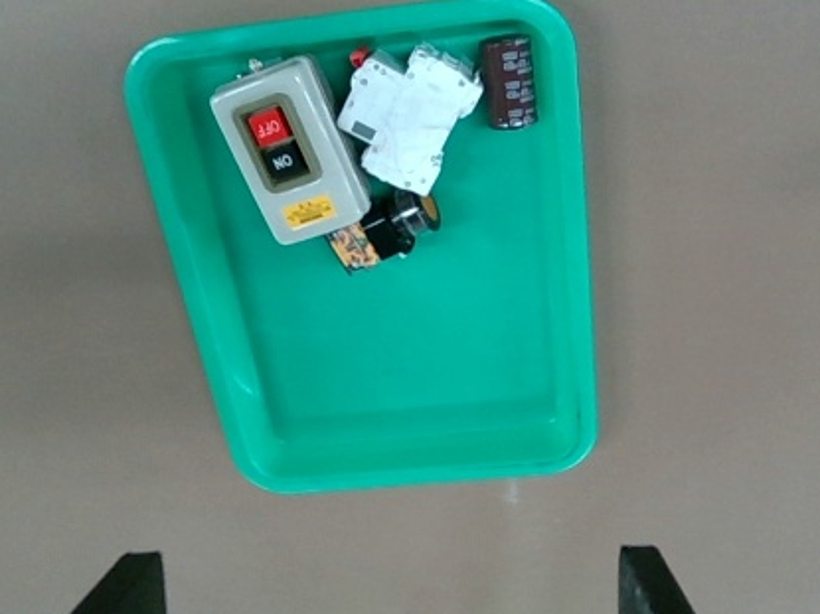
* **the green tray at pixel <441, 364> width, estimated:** 10.3 in
